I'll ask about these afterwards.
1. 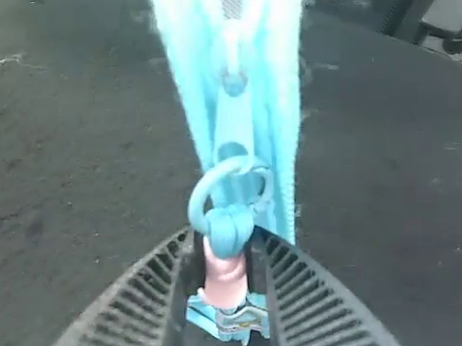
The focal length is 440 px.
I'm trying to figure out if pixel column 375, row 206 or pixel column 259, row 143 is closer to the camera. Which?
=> pixel column 259, row 143
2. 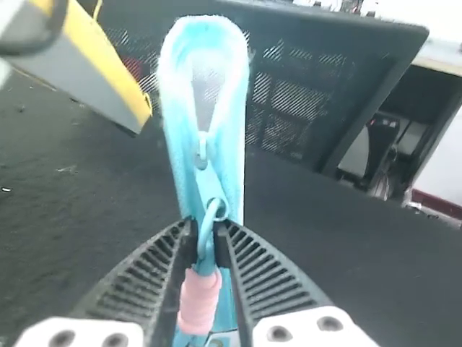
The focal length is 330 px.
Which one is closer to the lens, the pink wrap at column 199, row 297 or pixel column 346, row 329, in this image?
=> pixel column 346, row 329
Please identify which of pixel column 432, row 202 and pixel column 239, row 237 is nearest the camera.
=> pixel column 239, row 237
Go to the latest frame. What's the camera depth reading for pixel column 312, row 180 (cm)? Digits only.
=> 40.9
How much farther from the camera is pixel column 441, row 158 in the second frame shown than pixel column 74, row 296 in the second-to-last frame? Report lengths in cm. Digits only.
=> 97.1
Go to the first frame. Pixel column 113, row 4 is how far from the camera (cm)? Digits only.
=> 42.6
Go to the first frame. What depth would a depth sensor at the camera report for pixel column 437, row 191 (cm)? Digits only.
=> 29.5
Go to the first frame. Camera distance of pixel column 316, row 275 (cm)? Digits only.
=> 10.6
